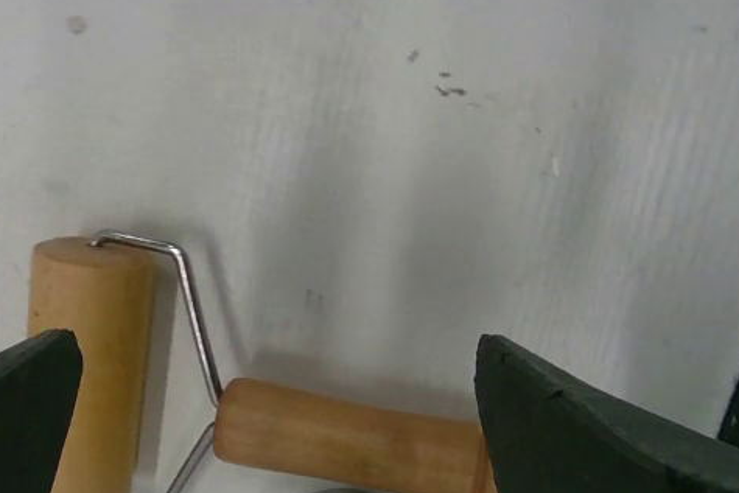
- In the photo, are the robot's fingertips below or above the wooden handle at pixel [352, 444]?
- Above.
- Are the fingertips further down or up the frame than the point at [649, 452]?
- Up.
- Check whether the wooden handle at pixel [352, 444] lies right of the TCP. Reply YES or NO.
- YES.
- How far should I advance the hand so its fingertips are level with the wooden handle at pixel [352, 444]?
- About 1.2 centimetres.
